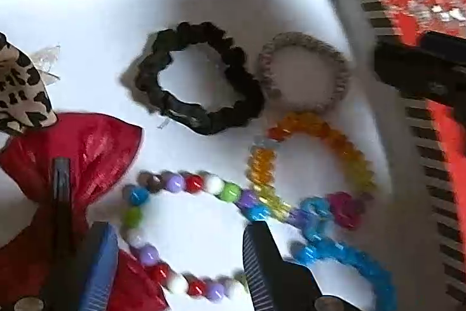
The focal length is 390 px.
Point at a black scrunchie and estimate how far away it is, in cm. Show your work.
Pixel: (168, 42)
Endpoints: (156, 36), (245, 125)
Span in pixels = sqrt((245 - 156)^2 + (125 - 36)^2) = 126 px
Physical span: about 6.6 cm
Depth = focal length * physical span / span in pixels = 390 * 6.6 / 126 = 20.4 cm
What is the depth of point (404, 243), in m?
0.201
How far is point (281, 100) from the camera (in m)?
0.215
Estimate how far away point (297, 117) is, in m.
0.209
